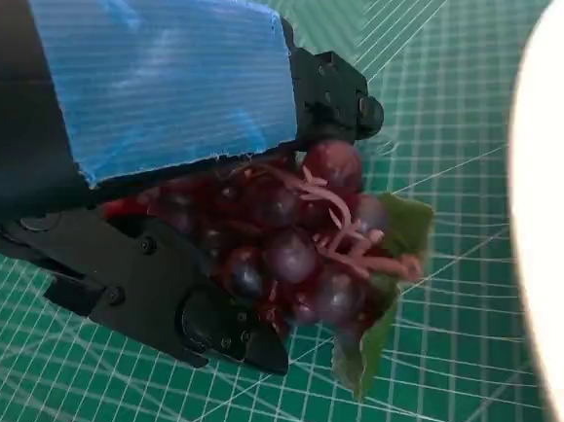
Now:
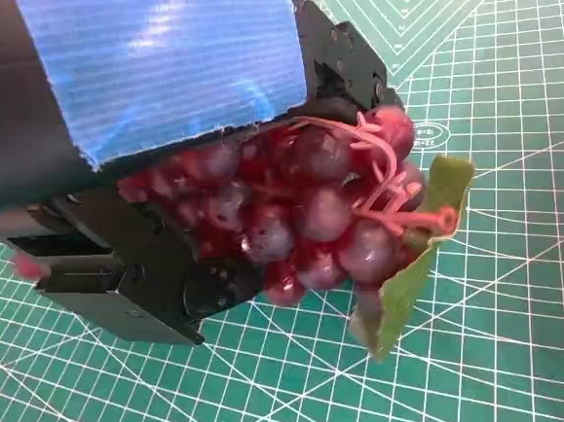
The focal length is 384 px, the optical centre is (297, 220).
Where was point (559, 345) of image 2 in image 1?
[475, 331]
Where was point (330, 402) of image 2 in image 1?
[280, 384]
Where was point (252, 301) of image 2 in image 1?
hidden
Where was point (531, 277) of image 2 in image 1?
[457, 273]
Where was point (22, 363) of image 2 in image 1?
[7, 356]
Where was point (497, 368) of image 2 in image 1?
[422, 352]
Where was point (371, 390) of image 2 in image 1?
[316, 373]
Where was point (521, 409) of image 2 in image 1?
[439, 386]
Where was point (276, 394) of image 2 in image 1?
[234, 378]
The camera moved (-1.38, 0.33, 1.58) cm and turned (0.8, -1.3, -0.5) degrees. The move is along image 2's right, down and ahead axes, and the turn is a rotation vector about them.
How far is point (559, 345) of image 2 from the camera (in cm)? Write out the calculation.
Match in image 1: (475, 331)
Lens distortion: small
Corrected for the turn = (475, 331) rotated by (-0.8, 1.3, 0.5) degrees = (485, 340)
Disparity in x = 485 - 559 = -74 px
Pixels from centre = 485 - 297 = 188 px
Depth = (focal length * move right - pixels from centre * move ahead) / disparity = (384 * (-1.38) - 188 * 1.58) / (-74) = (-529.92 - 297.04) / (-74) = -826.96 / (-74) = 11.2 cm
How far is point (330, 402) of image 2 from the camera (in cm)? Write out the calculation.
Match in image 1: (280, 384)
Lens distortion: small
Corrected for the turn = (280, 384) rotated by (-0.8, 1.3, 0.5) degrees = (287, 390)
Disparity in x = 287 - 330 = -43 px
Pixels from centre = 287 - 297 = -10 px
Depth = (focal length * move right - pixels from centre * move ahead) / disparity = (384 * (-1.38) - (-10) * 1.58) / (-43) = (-529.92 - (-15.8)) / (-43) = -514.12 / (-43) = 12.0 cm
